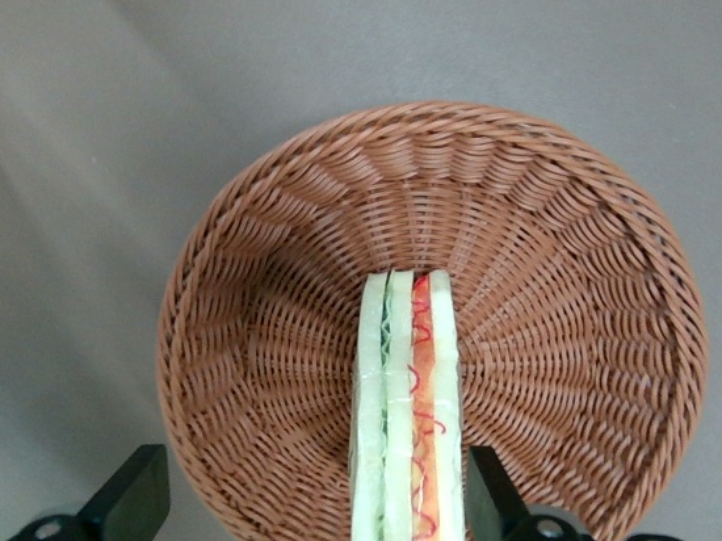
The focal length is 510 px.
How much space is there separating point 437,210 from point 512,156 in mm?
54

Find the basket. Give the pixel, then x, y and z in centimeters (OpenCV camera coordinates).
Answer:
[265, 298], at (-5.7, 1.7, 30.7)

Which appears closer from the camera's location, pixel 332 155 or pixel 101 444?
pixel 332 155

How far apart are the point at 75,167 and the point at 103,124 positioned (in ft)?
0.105

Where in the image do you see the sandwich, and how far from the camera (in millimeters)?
(408, 416), 239 millimeters

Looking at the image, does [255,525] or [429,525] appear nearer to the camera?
[429,525]

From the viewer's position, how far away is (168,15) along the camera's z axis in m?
0.288

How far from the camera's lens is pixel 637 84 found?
0.288 m

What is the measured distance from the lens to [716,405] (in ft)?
1.067

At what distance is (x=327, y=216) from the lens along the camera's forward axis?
11.71 inches

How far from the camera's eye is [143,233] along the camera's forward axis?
0.314 m

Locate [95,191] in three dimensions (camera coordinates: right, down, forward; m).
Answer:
(-0.162, -0.048, 0.310)

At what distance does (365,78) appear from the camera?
29.1 cm

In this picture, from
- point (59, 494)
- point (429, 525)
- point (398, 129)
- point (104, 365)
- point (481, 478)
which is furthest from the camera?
point (59, 494)

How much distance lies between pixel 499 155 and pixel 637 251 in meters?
0.085

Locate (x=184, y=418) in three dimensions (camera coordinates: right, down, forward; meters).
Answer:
(-0.098, 0.082, 0.279)

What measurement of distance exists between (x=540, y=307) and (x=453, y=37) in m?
0.161

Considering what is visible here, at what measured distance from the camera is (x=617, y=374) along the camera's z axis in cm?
29.8

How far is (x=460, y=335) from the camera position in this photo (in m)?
0.305
